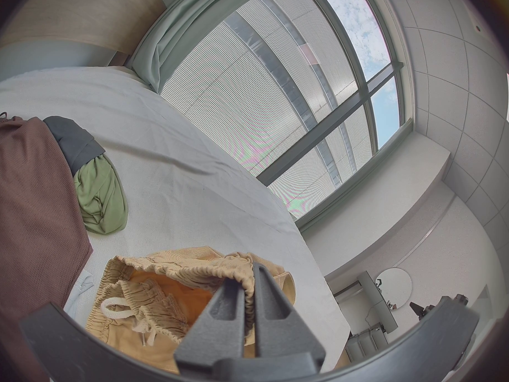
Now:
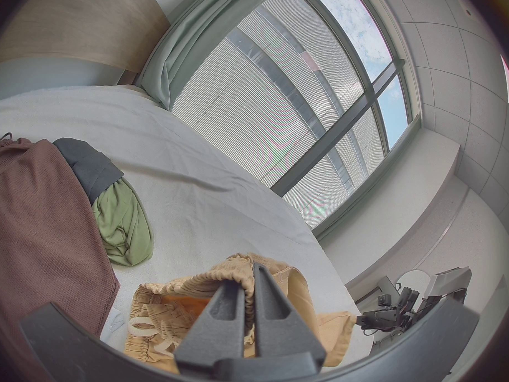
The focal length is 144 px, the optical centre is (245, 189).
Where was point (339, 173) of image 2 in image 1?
[328, 168]
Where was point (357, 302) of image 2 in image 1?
[335, 295]
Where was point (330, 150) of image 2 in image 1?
[319, 144]
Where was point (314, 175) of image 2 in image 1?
[301, 167]
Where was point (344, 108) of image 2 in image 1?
[338, 105]
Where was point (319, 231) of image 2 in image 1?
[302, 223]
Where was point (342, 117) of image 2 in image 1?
[333, 112]
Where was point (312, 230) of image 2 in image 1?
[295, 221]
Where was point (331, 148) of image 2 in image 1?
[321, 142]
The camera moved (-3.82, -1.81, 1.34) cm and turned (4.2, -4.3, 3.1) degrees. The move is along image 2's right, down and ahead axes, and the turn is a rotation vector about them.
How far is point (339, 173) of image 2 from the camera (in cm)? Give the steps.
In image 1: (328, 168)
Lens distortion: too large to triangulate
Depth by eye: about 157.4 cm
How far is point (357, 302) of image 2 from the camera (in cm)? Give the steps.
In image 1: (335, 295)
Lens distortion: too large to triangulate
Depth by eye: about 149.0 cm
